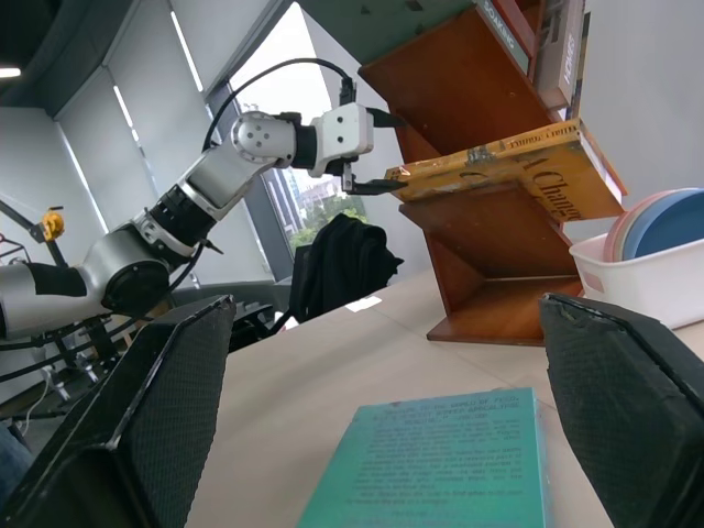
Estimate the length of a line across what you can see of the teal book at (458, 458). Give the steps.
Real span ≈ 15.1 cm
Edge pixels: (332, 458), (542, 458)
Span in pixels = 542 − 332 = 210 px
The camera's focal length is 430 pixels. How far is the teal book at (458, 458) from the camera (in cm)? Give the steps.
Distance = focal length × real span ÷ span in pixels = 430 × 15.1 ÷ 210 = 30.9 cm
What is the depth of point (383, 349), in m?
0.563
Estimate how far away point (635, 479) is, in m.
0.066
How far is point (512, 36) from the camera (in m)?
0.419
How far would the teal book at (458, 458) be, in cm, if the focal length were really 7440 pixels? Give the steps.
Distance = focal length × real span ÷ span in pixels = 7440 × 15.1 ÷ 210 = 535.0 cm
